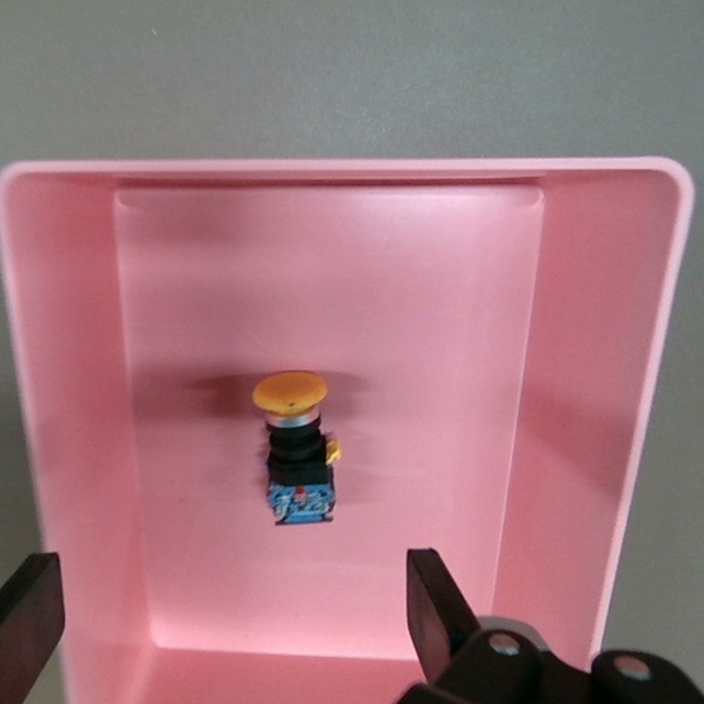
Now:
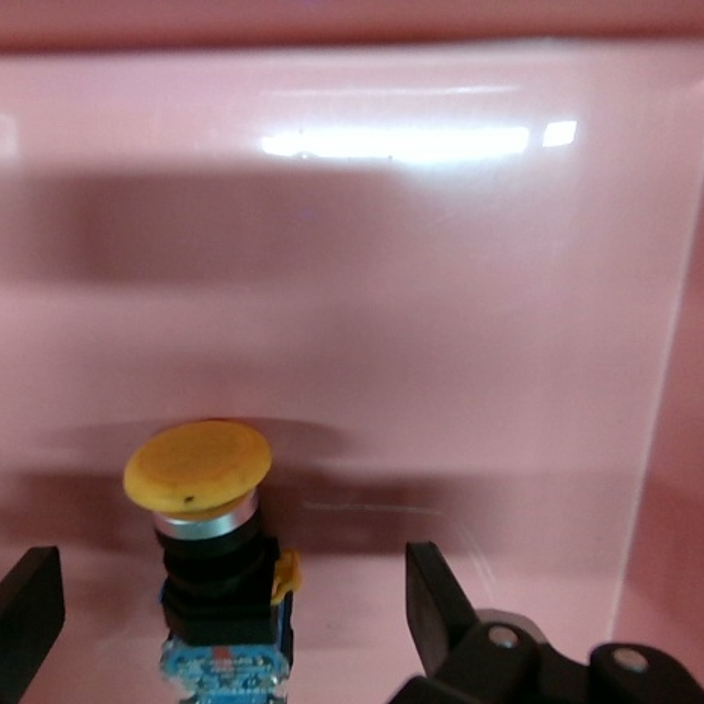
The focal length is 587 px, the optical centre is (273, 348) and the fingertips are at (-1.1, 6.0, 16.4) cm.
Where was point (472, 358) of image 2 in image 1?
[428, 337]
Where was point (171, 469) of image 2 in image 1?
[280, 391]
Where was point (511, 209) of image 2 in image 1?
[444, 264]
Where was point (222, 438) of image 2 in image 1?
[303, 378]
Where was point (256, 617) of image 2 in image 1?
[318, 469]
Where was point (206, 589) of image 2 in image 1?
[292, 456]
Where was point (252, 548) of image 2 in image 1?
[316, 434]
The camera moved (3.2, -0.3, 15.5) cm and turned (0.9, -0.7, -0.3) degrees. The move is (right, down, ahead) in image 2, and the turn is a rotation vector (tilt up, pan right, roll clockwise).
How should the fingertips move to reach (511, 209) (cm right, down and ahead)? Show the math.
Match in image 1: (444, 264)
Lens distortion: small
Corrected for the turn = (444, 264) rotated by (-0.9, 0.7, 0.3) degrees = (452, 274)
Shift in y = 274 − 209 = 65 px
Pixels from centre = 274 − 348 = -74 px
Depth = (focal length × move down − pixels from centre × move ahead) / shift = (587 × (-0.3) − (-74) × 15.5) / 65 = (-176.1 − (-1147)) / 65 = 970.9 / 65 = 14.9 cm
Right of the camera = (x − centre x) × depth / focal length = (511 − 273) × 14.9 / 587 = 6.0 cm
Down from the camera = (y − centre y) × depth / focal length = (209 − 348) × 14.9 / 587 = -3.5 cm
From the fingertips = (right, down, depth) − fingertips = (6.0, -3.5, 14.9) − (-1.1, 6.0, 16.4) = (7.1, -9.5, -1.5) cm
Between the fingers? no
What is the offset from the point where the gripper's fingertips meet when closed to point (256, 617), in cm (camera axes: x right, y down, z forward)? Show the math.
Match in image 1: (318, 469)
Lens distortion: small
Corrected for the turn = (318, 469) rotated by (-0.9, 0.7, 0.3) degrees = (325, 479)
Shift in y = 479 − 617 = -138 px
Pixels from centre = 479 − 348 = 131 px
Depth = (focal length × move down − pixels from centre × move ahead) / shift = (587 × (-0.3) − 131 × 15.5) / (-138) = (-176.1 − 2030.5) / (-138) = -2206.6 / (-138) = 16.0 cm
Right of the camera = (x − centre x) × depth / focal length = (256 − 273) × 16.0 / 587 = -0.5 cm
Down from the camera = (y − centre y) × depth / focal length = (617 − 348) × 16.0 / 587 = 7.3 cm
From the fingertips = (right, down, depth) − fingertips = (-0.5, 7.3, 16.0) − (-1.1, 6.0, 16.4) = (0.6, 1.3, -0.4) cm
Between the fingers? maybe
